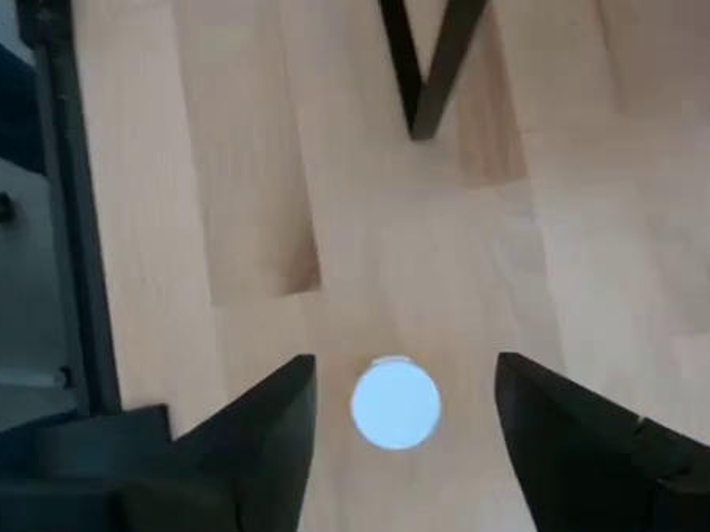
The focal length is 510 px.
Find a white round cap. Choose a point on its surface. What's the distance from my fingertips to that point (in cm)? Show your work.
Where the fingertips would meet: pixel (407, 372), depth ≈ 10.9 cm
White round cap: pixel (394, 400), depth ≈ 14.5 cm
Forward = object depth - fingertip depth = 14.5 - 10.9 = 3.6 cm
Right of the fingertips ≈ 0.0 cm
Down from the fingertips ≈ 1.4 cm
Straight-line distance = √(forward² + right² + down²) = √(3.6² + 0.0² + 1.4²) = 3.9 cm
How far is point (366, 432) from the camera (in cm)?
14.5
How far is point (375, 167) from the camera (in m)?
0.215
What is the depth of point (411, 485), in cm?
20.2
